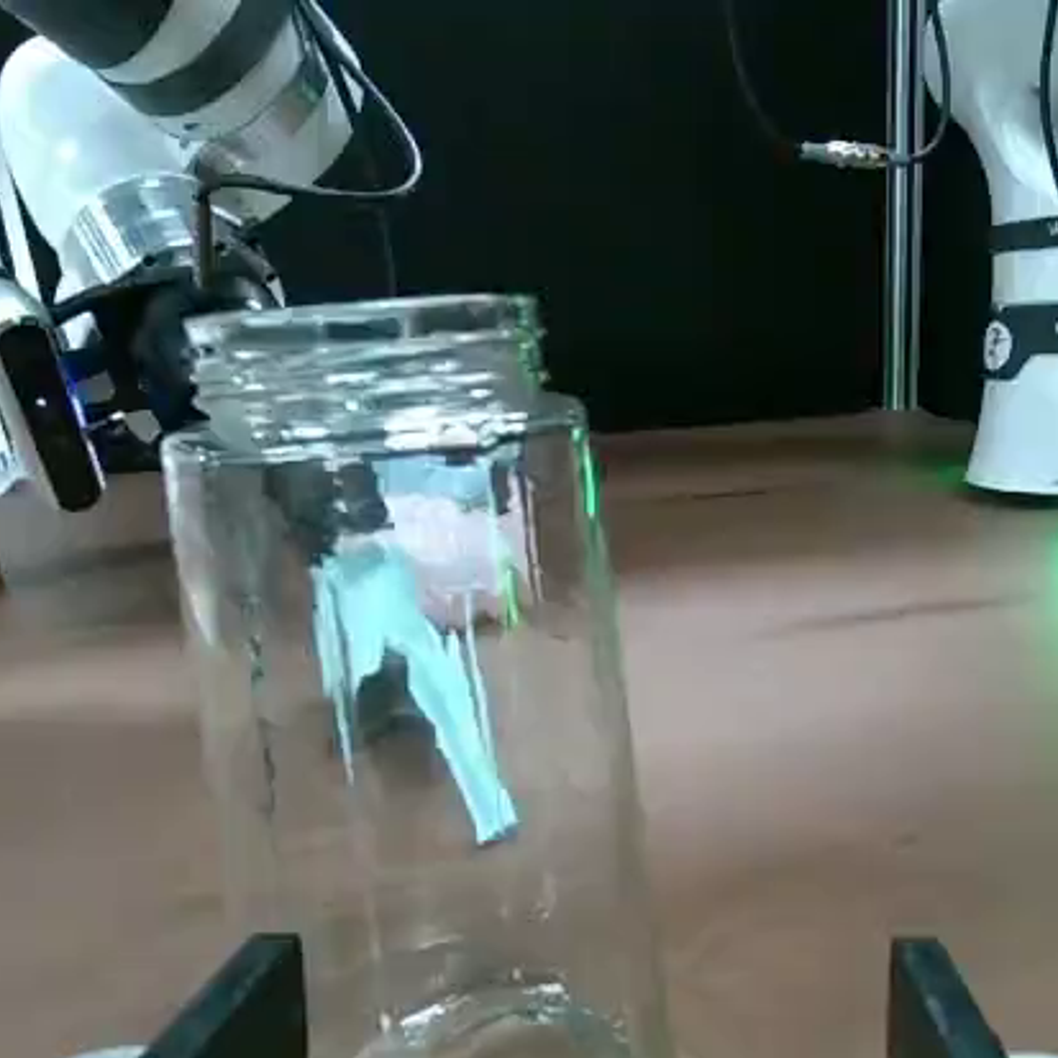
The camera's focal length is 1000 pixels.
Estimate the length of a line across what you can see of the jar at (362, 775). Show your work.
Actual size ≈ 8.2 cm
Edge pixels: (215, 789), (628, 750)
Size in pixels = √((628 − 215)² + (789 − 750)²) = 415 px
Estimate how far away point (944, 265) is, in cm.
132.2
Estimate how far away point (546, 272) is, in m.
1.302
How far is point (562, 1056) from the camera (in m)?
0.200
